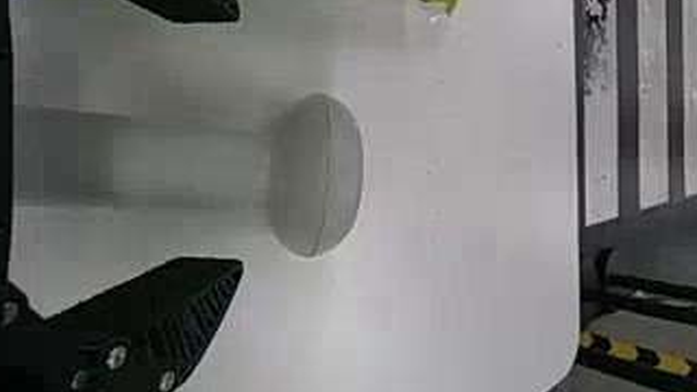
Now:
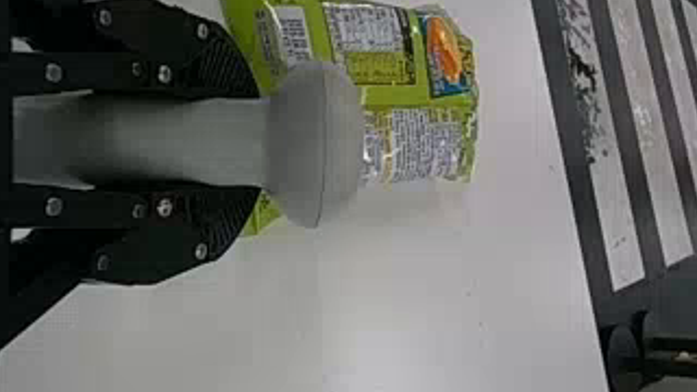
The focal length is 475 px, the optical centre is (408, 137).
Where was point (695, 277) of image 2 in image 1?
[665, 223]
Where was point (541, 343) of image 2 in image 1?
[511, 249]
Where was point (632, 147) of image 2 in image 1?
[631, 88]
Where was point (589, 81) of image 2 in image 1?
[600, 8]
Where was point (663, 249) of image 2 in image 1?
[640, 192]
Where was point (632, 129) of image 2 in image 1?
[635, 69]
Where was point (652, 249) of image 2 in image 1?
[630, 191]
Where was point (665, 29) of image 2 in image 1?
out of view
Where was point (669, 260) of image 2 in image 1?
[644, 204]
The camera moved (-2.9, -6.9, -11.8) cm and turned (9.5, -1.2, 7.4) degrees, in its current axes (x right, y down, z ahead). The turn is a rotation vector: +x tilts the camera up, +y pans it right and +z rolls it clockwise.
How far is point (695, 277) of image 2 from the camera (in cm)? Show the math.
Same point in image 1: (665, 223)
Lens distortion: small
Corrected for the turn = (665, 223) rotated by (-9.5, 1.2, -7.4) degrees = (703, 272)
Disparity in x = 703 - 695 = 8 px, too small to triangulate
Depth ≈ 306.5 cm
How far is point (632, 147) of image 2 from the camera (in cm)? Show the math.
Same point in image 1: (631, 88)
Lens distortion: small
Corrected for the turn = (631, 88) rotated by (-9.5, 1.2, -7.4) degrees = (638, 138)
Disparity in y = 138 - 147 = -9 px, too small to triangulate
Depth ≈ 278.8 cm
